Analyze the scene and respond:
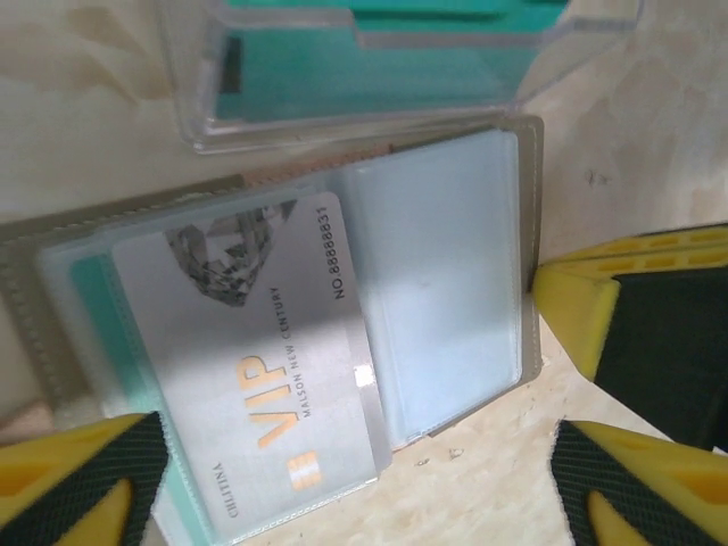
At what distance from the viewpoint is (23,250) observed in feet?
0.323

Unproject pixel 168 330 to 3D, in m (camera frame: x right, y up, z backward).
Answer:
(-0.045, -0.013, -0.106)

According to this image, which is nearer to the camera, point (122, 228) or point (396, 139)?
point (122, 228)

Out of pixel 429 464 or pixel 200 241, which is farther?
pixel 429 464

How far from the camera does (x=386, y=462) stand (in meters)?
0.148

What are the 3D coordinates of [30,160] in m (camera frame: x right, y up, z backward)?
(-0.071, 0.025, -0.096)

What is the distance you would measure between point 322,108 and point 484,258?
0.072 meters

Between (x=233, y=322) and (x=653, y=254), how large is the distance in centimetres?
13.0

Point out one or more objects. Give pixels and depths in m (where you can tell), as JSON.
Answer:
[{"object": "clear plastic box", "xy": [377, 68]}, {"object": "grey credit card", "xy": [255, 364], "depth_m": 0.118}, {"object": "teal card", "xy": [110, 313], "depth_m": 0.102}, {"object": "card holder", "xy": [455, 262], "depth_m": 0.144}]

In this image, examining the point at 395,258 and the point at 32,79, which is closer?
the point at 32,79

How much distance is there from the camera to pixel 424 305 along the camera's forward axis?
14.2cm

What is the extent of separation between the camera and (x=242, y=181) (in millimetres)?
117

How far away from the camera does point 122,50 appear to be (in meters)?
0.099

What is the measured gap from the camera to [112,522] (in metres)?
0.079

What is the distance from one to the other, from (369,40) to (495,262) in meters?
0.088

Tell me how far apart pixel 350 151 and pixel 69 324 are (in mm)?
85

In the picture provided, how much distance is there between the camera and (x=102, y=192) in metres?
0.103

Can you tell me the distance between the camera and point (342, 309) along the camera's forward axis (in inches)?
5.01
